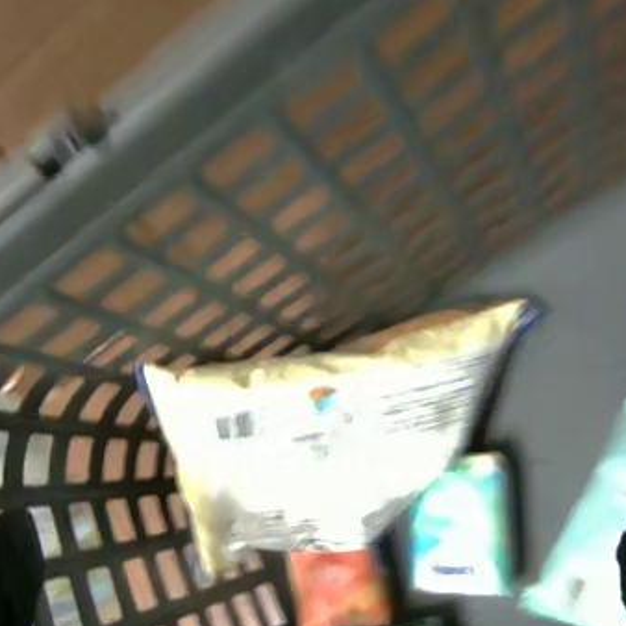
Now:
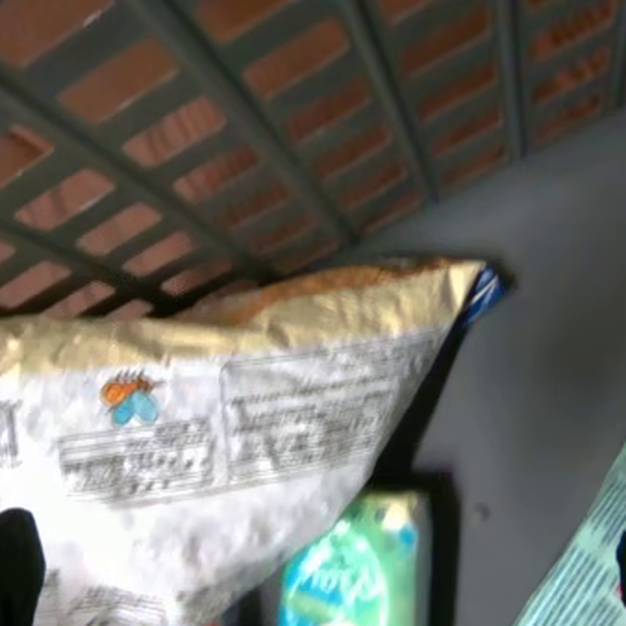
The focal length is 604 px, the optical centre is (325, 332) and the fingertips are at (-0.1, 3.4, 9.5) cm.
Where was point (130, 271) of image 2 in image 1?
[305, 327]
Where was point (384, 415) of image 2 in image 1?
[473, 400]
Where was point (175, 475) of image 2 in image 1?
[350, 444]
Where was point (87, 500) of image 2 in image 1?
[302, 460]
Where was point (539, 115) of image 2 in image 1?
[547, 207]
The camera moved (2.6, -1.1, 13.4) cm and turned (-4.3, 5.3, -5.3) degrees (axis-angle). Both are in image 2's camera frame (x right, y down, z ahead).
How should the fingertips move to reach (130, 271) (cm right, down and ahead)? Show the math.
Match in image 1: (305, 327)
Lens distortion: small
With the camera's turn undone = (305, 327) rotated by (4.3, -5.3, 5.3) degrees = (251, 277)
Disparity in x = 251 - 130 = 121 px
Pixels from centre = 251 - 325 = -74 px
Depth = (focal length * move right - pixels from centre * move ahead) / disparity = (604 * 2.6 - (-74) * 13.4) / 121 = (1570.4 - (-991.6)) / 121 = 2562 / 121 = 21.2 cm
Right of the camera = (x - centre x) * depth / focal length = (130 - 325) * 21.2 / 604 = -6.8 cm
Down from the camera = (y - centre y) * depth / focal length = (271 - 332) * 21.2 / 604 = -2.1 cm
From the fingertips = (right, down, depth) - fingertips = (-6.8, -2.1, 21.2) - (-0.1, 3.4, 9.5) = (-6.7, -5.5, 11.7) cm
Between the fingers? no
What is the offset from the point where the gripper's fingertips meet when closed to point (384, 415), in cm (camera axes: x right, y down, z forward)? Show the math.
Match in image 1: (473, 400)
Lens distortion: small
With the camera's turn undone = (473, 400) rotated by (4.3, -5.3, 5.3) degrees = (410, 364)
Disparity in y = 364 - 415 = -51 px
Pixels from centre = 364 - 332 = 32 px
Depth = (focal length * move down - pixels from centre * move ahead) / disparity = (604 * (-1.1) - 32 * 13.4) / (-51) = (-664.4 - 428.8) / (-51) = -1093.2 / (-51) = 21.4 cm
Right of the camera = (x - centre x) * depth / focal length = (384 - 325) * 21.4 / 604 = 2.1 cm
Down from the camera = (y - centre y) * depth / focal length = (415 - 332) * 21.4 / 604 = 2.9 cm
From the fingertips = (right, down, depth) - fingertips = (2.1, 2.9, 21.4) - (-0.1, 3.4, 9.5) = (2.2, -0.5, 11.9) cm
Between the fingers? no
